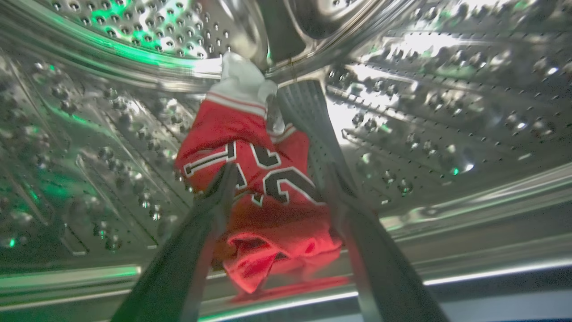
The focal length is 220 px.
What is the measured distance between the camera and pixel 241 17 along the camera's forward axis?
27.7cm

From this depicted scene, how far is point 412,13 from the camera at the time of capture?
0.870 feet

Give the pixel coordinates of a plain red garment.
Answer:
(277, 255)

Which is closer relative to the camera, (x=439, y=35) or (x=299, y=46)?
(x=439, y=35)

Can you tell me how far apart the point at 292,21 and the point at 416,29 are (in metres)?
0.15

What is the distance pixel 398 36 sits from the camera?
0.28 m

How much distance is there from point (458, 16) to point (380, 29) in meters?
0.09

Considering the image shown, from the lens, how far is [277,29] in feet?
0.95

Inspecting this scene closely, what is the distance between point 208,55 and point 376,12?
0.23 meters

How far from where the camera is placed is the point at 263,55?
0.32 meters

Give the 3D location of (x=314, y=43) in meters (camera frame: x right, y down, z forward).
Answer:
(0.043, -0.159, 0.314)

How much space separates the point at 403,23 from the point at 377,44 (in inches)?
1.47

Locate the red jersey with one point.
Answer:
[250,152]

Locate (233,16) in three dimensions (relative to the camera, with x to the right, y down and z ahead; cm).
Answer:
(-6.5, -17.5, 27.5)

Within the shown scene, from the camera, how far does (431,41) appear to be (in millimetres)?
254

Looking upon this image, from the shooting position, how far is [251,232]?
133mm

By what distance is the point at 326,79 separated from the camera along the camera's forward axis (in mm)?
323
